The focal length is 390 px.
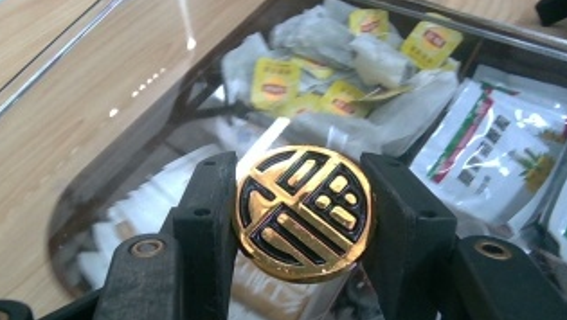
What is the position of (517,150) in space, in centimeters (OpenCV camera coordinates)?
(11.8, -0.5, 20.3)

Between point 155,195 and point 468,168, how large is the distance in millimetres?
163

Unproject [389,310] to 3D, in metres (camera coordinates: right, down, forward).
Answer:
(0.022, 0.032, 0.082)

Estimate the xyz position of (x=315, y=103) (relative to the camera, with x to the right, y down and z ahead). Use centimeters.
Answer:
(1.9, -3.3, 23.3)

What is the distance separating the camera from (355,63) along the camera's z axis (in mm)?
238

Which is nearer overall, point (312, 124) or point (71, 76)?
point (312, 124)

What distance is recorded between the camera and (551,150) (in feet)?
0.69

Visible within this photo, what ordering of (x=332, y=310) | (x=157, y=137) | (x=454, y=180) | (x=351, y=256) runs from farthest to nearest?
(x=157, y=137) → (x=454, y=180) → (x=332, y=310) → (x=351, y=256)

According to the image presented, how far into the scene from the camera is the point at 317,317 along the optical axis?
0.16 metres

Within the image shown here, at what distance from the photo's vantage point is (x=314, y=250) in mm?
87

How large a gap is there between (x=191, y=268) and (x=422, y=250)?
0.04m

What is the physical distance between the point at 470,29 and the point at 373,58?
71 mm

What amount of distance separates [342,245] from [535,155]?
16.5 cm

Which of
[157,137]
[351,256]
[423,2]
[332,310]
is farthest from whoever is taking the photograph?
[423,2]

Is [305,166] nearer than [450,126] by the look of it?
Yes

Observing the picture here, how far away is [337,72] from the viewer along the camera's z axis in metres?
0.26

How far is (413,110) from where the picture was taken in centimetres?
21.6

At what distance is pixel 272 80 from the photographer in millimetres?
241

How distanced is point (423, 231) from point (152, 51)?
302 millimetres

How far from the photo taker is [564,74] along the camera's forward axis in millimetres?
236

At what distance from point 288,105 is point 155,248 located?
0.17 meters

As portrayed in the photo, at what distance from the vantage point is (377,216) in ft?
0.30

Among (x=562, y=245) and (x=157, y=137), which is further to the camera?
(x=157, y=137)
